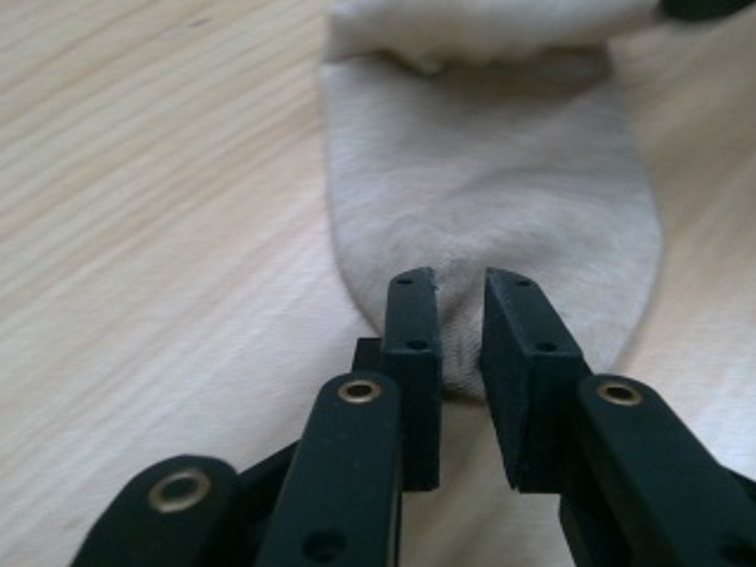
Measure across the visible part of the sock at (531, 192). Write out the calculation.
Real size ≈ 7.8 cm
Edge pixels: (332, 201), (648, 188)
Size in the image = √((648 - 332)² + (201 - 188)²) = 316 px
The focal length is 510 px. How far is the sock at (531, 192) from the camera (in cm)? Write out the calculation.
Distance from the camera = focal length · real size / size in the image = 510 · 7.8 / 316 = 12.6 cm
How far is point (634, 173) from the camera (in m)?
0.129
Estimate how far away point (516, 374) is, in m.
0.076
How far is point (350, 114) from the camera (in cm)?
14.3
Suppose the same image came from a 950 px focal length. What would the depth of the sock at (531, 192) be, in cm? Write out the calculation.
Distance from the camera = focal length · real size / size in the image = 950 · 7.8 / 316 = 23.4 cm
